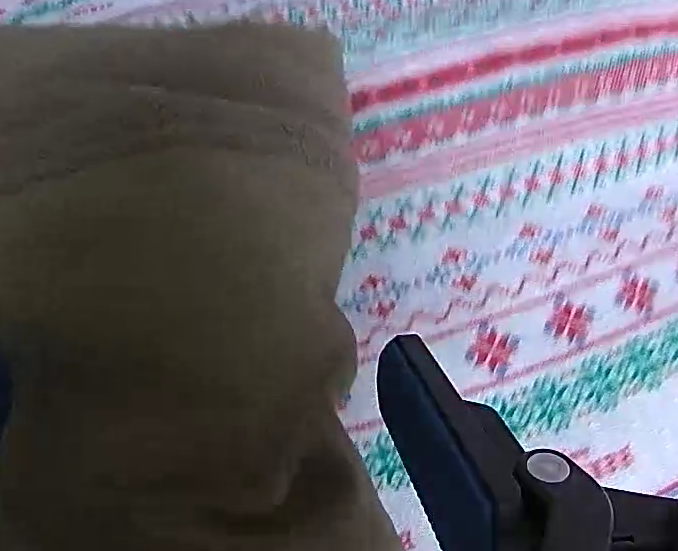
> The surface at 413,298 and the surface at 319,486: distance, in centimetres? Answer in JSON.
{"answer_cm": 9.6}
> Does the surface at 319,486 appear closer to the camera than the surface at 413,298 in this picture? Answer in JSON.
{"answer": true}
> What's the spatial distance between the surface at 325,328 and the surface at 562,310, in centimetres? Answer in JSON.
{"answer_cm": 9.6}
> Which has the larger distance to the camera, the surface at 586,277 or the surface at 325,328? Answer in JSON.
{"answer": "surface at 586,277"}
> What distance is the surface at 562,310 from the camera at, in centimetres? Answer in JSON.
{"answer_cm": 20.0}
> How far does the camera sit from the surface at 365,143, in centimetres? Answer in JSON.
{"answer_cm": 24.7}
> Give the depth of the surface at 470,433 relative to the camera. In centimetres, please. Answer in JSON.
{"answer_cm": 9.4}
